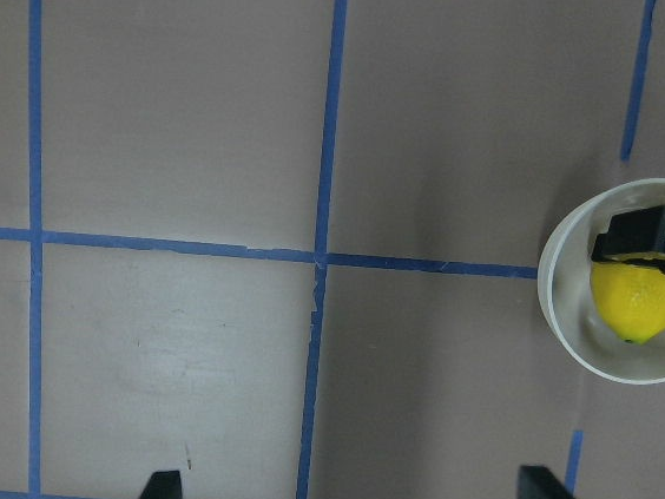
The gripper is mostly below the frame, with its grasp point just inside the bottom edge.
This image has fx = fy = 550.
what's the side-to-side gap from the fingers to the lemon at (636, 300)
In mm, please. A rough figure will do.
Right by 229 mm
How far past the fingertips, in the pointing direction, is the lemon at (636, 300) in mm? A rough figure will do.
Around 245 mm
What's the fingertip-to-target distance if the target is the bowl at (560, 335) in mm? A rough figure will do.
Around 289 mm
